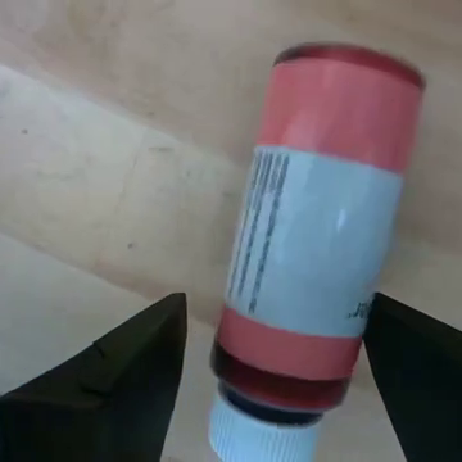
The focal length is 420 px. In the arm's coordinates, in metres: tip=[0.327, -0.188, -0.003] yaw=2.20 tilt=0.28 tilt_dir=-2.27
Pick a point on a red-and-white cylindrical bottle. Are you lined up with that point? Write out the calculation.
Red-and-white cylindrical bottle: pixel (320, 244)
Going straight down, the gripper lands at: (278, 307)
Offset right in the picture: about 0.009 m
Offset up in the picture: about 0.019 m
Picture right, in the arm's axes = (cos(yaw), sin(yaw)) = (cos(2.20), sin(2.20)) = (-0.589, 0.808)
Picture up, in the arm's axes = (-sin(yaw), cos(yaw)) = (-0.808, -0.589)
Move = offset right * picture right + offset up * picture up = 0.009 * (-0.589, 0.808) + 0.019 * (-0.808, -0.589) = (-0.021, -0.004) m
Target = tip + move = (0.327, -0.188) + (-0.021, -0.004) = (0.306, -0.192) m
Distance to move = sqrt((-0.021)^2 + (-0.004)^2) = 0.021 m
Lined up (within 0.02 m)? 0.021 >= 0.02, so no
